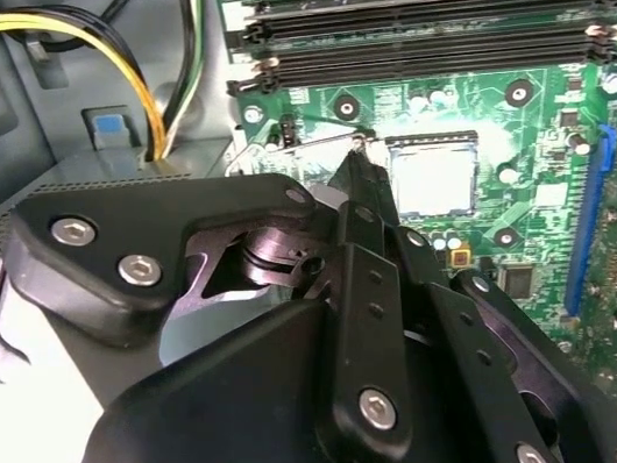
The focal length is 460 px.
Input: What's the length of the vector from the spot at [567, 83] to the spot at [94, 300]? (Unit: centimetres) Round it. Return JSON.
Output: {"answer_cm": 20}
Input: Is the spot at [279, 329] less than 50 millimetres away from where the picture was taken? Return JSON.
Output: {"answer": false}
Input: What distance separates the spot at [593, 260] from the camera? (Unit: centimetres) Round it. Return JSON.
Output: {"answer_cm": 22}
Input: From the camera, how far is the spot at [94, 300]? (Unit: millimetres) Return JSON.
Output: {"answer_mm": 67}
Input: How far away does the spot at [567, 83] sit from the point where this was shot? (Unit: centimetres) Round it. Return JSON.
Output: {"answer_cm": 19}
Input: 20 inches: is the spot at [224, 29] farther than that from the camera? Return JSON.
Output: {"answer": false}
